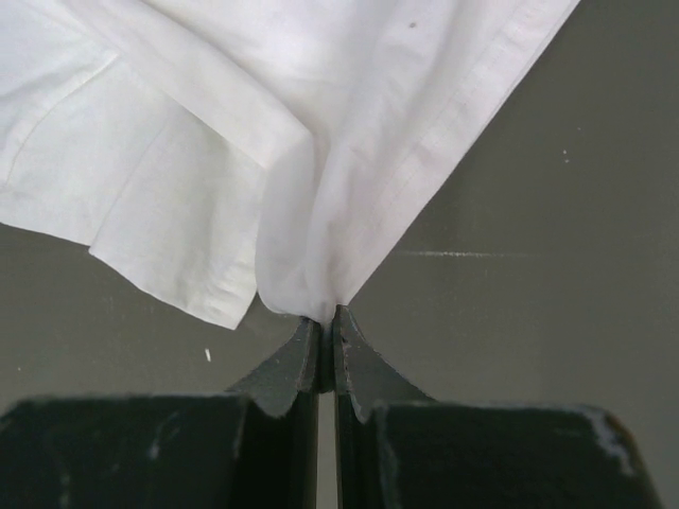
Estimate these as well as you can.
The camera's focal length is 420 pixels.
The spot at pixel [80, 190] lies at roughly 23.6 cm from the camera.
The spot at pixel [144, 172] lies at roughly 22.7 cm from the camera.
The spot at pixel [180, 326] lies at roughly 25.4 cm from the camera.
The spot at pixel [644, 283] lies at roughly 25.0 cm from the camera.
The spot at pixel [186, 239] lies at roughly 23.1 cm from the camera.
